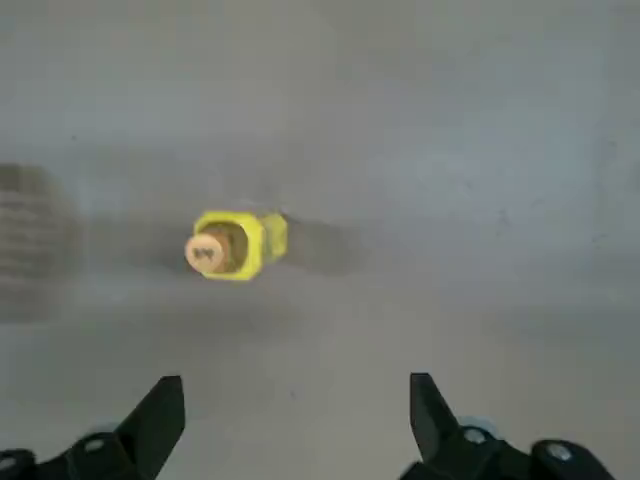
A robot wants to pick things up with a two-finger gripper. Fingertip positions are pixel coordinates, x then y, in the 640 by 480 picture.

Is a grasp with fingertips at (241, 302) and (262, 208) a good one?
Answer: No

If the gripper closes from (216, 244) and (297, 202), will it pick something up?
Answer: No

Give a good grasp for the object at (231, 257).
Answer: [[224, 291], [225, 209]]

